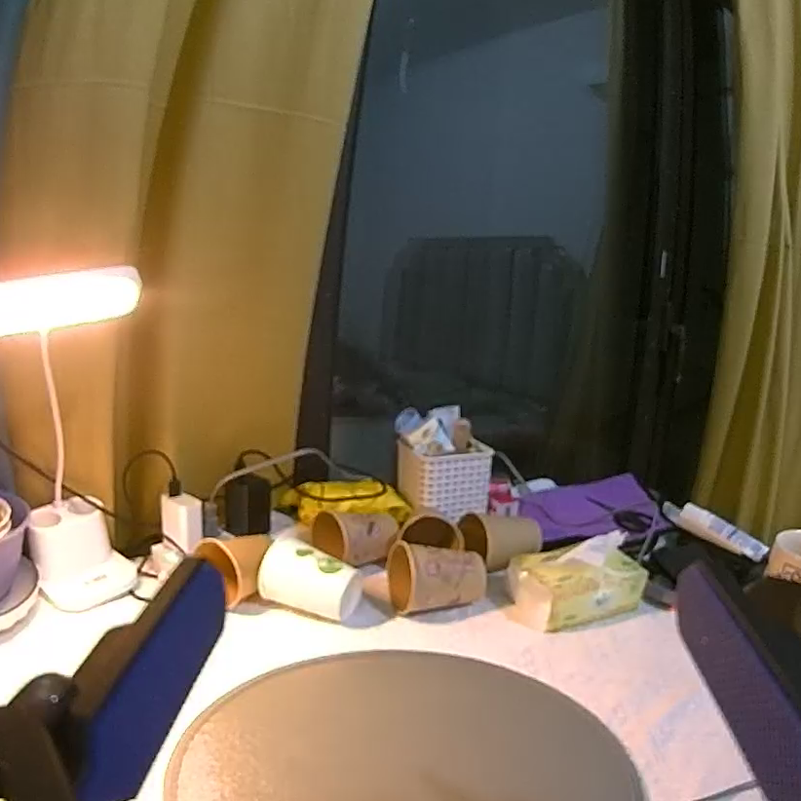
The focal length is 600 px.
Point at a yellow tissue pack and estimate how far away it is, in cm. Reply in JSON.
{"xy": [560, 590], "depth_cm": 53.8}
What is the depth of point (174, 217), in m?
0.534
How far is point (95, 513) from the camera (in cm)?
52.2
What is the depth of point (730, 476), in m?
1.196
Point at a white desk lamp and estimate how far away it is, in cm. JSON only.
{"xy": [85, 572], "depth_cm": 50.3}
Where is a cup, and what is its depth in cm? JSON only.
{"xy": [426, 576], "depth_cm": 54.5}
